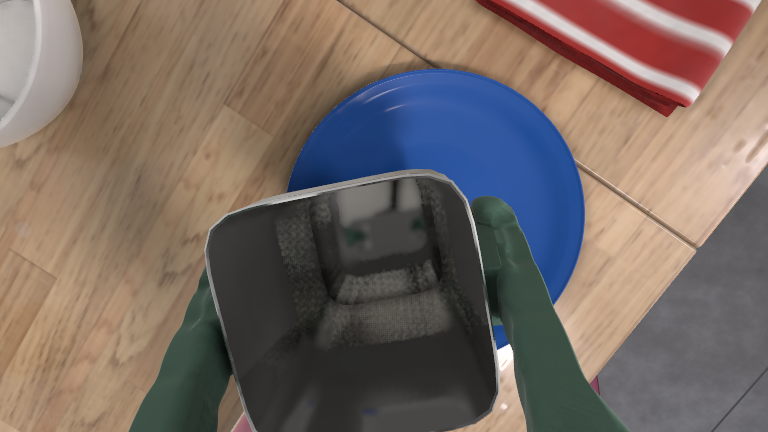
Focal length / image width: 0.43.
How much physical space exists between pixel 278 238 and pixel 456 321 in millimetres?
85

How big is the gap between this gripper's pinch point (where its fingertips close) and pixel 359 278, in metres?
0.075

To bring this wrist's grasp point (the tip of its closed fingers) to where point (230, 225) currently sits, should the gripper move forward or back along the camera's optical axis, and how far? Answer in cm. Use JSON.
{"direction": "back", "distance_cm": 3.3}

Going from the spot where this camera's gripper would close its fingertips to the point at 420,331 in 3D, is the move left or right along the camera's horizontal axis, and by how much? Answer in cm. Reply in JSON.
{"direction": "right", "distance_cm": 2.5}

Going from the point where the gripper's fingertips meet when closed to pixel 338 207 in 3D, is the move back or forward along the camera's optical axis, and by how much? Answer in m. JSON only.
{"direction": "forward", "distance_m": 0.067}

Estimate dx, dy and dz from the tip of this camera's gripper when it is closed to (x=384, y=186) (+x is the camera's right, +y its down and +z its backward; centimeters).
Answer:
(0.9, -3.2, -6.5)

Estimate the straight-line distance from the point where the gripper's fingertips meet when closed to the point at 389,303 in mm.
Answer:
75

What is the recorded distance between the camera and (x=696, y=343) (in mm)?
1141

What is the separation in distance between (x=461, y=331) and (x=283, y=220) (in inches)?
3.55

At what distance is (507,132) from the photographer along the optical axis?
23.0 cm

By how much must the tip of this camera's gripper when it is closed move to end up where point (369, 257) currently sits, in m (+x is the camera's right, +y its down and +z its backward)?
(0.000, 0.009, -0.070)

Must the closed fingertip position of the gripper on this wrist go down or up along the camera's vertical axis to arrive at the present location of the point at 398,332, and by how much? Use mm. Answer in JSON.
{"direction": "down", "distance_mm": 39}

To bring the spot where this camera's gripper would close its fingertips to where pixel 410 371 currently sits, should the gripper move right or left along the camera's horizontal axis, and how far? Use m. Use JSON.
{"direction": "right", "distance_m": 0.019}

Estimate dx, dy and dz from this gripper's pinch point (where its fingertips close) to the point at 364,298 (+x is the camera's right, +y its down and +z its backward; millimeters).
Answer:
(-3, 35, -73)

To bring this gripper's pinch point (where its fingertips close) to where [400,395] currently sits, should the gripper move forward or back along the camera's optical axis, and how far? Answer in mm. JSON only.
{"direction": "back", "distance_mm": 19}

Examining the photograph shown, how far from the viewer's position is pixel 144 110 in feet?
0.813

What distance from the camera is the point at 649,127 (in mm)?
238

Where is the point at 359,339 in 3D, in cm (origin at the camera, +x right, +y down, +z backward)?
(-1.2, 5.8, -16.3)

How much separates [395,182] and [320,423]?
0.126m

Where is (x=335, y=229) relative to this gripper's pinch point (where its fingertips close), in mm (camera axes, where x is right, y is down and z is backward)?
(-20, -7, -69)
